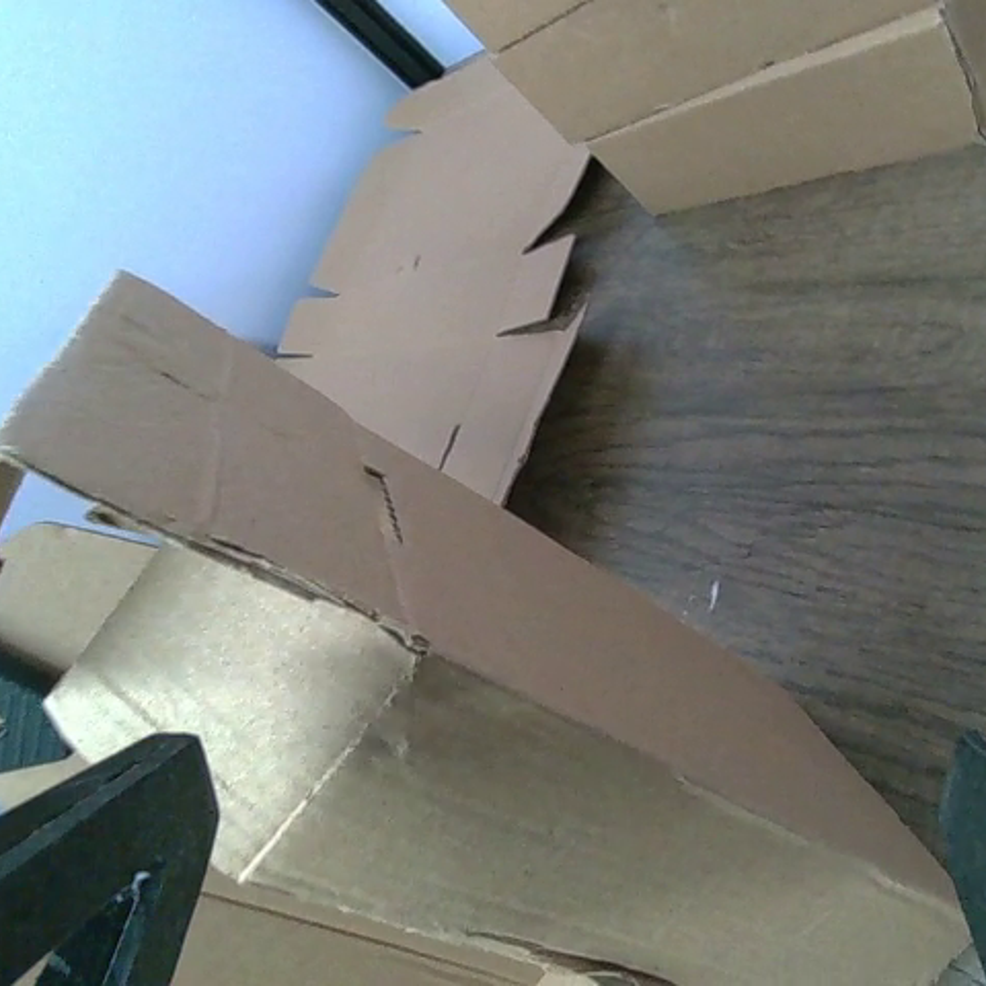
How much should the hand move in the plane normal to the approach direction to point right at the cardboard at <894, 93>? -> Right: 12.3 cm; up: 8.2 cm
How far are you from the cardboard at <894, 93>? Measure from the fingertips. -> About 31.3 cm
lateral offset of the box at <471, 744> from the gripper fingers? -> Left: 1.6 cm
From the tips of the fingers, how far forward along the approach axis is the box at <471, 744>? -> About 2.3 cm
